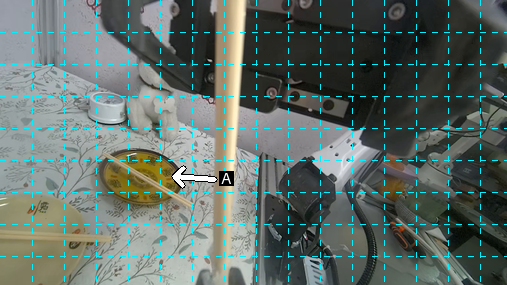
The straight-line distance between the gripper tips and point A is 39.4 centimeters.
